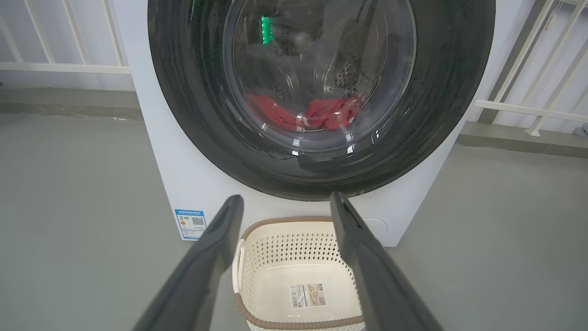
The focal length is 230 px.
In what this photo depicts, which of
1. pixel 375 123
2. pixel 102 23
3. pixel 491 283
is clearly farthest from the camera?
pixel 102 23

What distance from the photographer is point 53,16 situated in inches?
33.07

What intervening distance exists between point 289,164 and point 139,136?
2.879 ft

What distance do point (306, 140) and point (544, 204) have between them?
997 mm

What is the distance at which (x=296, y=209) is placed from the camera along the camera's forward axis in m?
0.499

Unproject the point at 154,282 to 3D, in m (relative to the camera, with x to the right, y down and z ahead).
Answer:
(-0.301, 0.265, 0.479)

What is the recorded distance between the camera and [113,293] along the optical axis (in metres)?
0.454

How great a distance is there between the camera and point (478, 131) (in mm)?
1137

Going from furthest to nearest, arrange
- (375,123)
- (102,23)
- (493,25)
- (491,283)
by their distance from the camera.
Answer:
(102,23)
(491,283)
(375,123)
(493,25)

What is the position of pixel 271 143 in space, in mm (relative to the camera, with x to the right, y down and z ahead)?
(-38, -29, 397)

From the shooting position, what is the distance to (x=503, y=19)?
297 mm

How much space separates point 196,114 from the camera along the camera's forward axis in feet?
1.114

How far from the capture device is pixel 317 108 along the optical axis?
45.8 centimetres

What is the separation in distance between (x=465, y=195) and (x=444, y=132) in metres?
0.630

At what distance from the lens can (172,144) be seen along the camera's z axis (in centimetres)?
39.6

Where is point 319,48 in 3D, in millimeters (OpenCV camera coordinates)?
(43, -185, 371)

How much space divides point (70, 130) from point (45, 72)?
15.13 inches

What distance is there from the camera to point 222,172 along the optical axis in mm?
433

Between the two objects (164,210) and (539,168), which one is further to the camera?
(539,168)

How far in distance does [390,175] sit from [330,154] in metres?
0.110

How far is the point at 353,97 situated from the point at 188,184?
363 mm

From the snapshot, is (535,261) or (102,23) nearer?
(535,261)

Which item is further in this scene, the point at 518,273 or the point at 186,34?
the point at 518,273
